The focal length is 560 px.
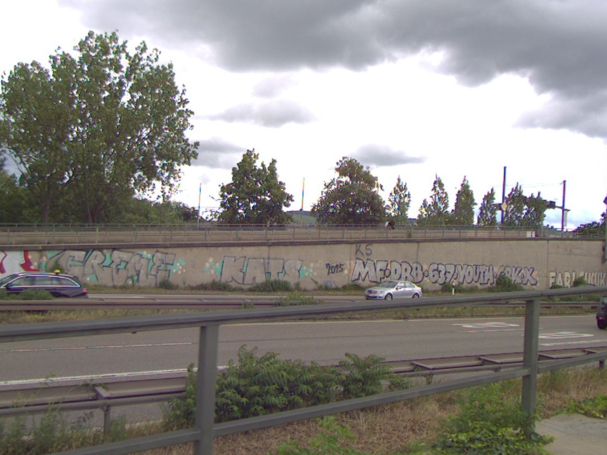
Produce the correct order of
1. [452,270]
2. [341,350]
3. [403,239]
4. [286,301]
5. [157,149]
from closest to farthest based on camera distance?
[341,350] < [286,301] < [157,149] < [403,239] < [452,270]

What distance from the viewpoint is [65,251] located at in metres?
31.5

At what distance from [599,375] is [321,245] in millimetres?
30767

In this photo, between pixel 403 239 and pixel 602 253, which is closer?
pixel 403 239

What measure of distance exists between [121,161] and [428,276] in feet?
95.0

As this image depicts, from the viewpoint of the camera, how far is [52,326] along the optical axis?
16.3 meters

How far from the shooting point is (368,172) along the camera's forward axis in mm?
61259

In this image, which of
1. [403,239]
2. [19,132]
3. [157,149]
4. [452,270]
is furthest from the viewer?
[452,270]

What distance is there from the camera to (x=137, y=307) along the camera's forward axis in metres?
19.6

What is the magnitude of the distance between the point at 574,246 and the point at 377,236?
3365 cm

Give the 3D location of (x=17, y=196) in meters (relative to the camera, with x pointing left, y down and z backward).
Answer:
(24.40, -2.56, -45.54)

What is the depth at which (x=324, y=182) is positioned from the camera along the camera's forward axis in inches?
2412

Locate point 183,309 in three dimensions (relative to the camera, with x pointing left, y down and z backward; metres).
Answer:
(4.41, 2.90, -20.13)

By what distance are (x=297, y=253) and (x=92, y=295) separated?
79.4 feet

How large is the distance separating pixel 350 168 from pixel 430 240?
492 inches

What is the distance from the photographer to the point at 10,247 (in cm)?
2968

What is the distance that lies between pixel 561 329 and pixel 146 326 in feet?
56.4

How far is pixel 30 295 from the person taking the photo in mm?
17269

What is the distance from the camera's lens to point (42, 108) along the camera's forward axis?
3550 centimetres

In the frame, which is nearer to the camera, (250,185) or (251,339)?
(251,339)

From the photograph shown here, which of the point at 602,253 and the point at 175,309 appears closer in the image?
the point at 175,309

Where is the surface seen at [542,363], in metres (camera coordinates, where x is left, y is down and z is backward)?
(-5.10, 2.82, -12.72)

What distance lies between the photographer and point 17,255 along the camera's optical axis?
98.3ft
